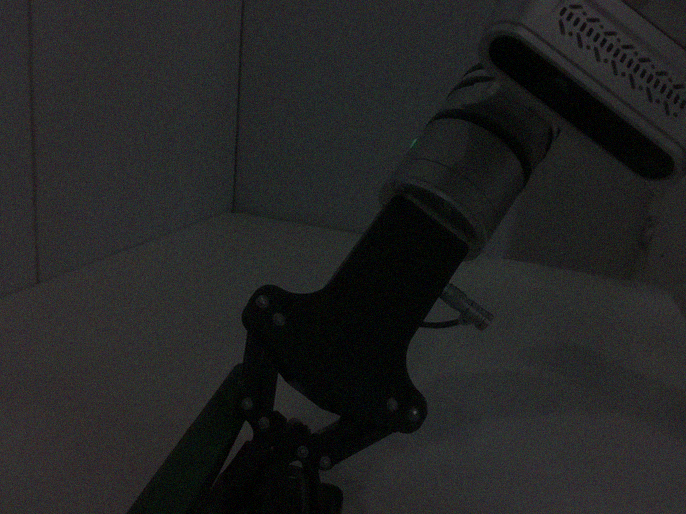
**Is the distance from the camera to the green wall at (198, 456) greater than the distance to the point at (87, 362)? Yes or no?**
no

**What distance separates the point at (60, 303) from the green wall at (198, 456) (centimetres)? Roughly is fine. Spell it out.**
thirty-seven centimetres

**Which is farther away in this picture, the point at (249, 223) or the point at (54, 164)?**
the point at (249, 223)

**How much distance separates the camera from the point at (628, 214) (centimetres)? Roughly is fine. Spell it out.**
one hundred eighty-three centimetres

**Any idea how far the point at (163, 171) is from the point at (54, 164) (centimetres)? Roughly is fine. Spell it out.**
eighteen centimetres

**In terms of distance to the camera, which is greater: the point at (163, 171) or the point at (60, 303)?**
the point at (163, 171)

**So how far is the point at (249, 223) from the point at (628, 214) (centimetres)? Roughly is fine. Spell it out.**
one hundred thirty-two centimetres

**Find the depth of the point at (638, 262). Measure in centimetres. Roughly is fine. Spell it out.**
one hundred eighty-three centimetres

